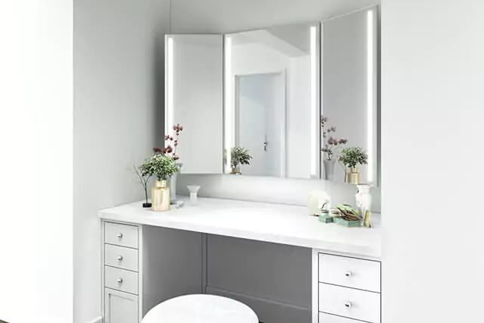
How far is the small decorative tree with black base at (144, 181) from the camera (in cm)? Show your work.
Endpoints: (140, 164), (150, 206)
True span ≈ 28.6 cm
Span in the image = √((150 − 140)² + (206 − 164)²) = 43 px
Focal length ≈ 420 px
Depth = focal length × true span ÷ span in the image = 420 × 28.6 ÷ 43 = 279.3 cm
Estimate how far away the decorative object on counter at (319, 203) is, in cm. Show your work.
Endpoints: (318, 190), (318, 216)
True span ≈ 14.1 cm
Span in the image = 216 − 190 = 26 px
Depth = focal length × true span ÷ span in the image = 420 × 14.1 ÷ 26 = 227.8 cm
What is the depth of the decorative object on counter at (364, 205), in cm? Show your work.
Endpoints: (365, 184), (365, 227)
True span ≈ 20.3 cm
Span in the image = 227 − 184 = 43 px
Depth = focal length × true span ÷ span in the image = 420 × 20.3 ÷ 43 = 198.3 cm
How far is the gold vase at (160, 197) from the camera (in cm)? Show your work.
Endpoints: (160, 180), (160, 211)
True span ≈ 17.7 cm
Span in the image = 211 − 180 = 31 px
Depth = focal length × true span ÷ span in the image = 420 × 17.7 ÷ 31 = 239.8 cm
